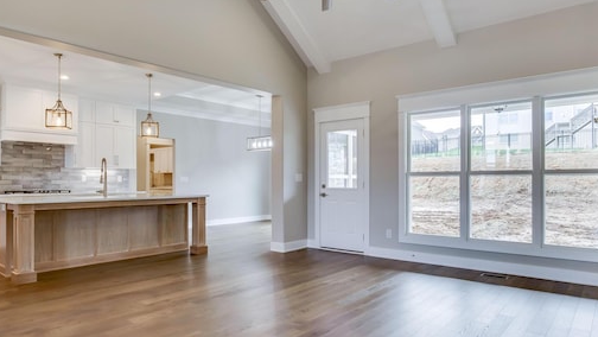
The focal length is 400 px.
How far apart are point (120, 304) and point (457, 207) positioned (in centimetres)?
398

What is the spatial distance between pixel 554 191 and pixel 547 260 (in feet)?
2.49

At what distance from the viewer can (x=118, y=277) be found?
4484mm

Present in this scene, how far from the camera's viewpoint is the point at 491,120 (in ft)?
16.0

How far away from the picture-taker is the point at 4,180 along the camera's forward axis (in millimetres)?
6486

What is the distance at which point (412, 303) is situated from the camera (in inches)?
140

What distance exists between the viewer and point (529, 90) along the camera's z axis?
15.0 feet

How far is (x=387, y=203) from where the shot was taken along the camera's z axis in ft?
18.4

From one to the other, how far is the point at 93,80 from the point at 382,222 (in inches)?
195

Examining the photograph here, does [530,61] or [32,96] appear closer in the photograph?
[530,61]

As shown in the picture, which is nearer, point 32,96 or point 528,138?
point 528,138

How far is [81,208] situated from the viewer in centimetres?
478

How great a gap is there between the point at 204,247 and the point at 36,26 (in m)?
3.61

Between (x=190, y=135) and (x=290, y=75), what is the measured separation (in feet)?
12.4

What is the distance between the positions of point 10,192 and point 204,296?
4751mm

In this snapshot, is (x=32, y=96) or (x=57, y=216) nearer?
(x=57, y=216)

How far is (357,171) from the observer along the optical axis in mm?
5944

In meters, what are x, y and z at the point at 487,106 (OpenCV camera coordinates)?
(2.27, -0.75, 4.91)

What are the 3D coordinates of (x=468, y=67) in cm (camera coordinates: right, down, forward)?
(207, -124, 499)

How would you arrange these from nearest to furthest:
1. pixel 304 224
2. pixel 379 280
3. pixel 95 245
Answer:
pixel 379 280 → pixel 95 245 → pixel 304 224

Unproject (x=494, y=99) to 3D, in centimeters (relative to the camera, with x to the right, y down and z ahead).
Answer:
(229, -81, 479)

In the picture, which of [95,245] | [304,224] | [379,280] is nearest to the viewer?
[379,280]

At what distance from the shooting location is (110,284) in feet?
13.7
